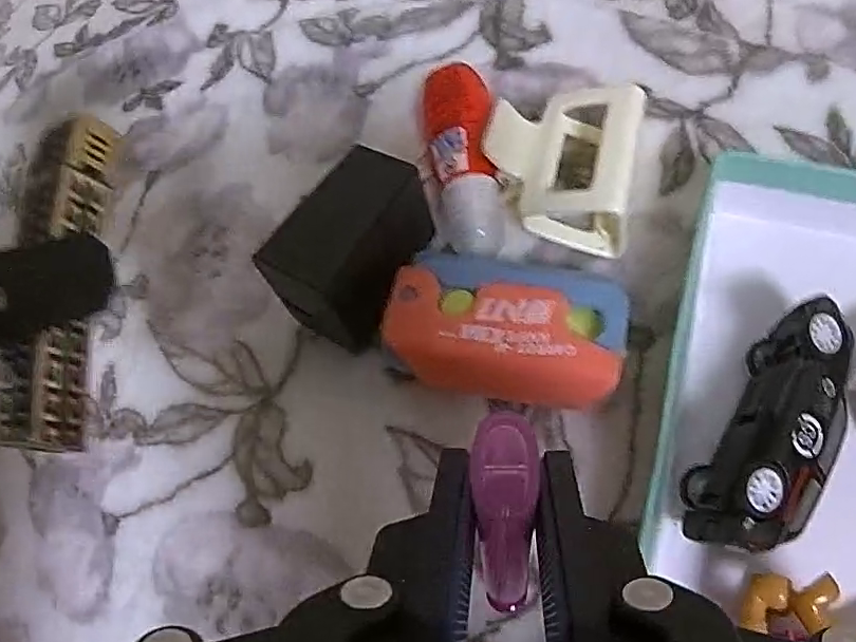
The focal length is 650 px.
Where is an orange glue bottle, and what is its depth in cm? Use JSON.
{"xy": [452, 98], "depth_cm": 22.2}
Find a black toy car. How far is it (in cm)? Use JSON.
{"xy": [751, 499], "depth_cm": 13.7}
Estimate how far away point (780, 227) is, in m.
0.201
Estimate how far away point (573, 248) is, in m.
0.211
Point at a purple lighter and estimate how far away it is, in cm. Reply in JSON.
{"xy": [505, 475], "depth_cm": 10.6}
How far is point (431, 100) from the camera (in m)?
0.228
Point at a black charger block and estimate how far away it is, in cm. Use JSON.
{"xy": [335, 256], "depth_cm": 17.7}
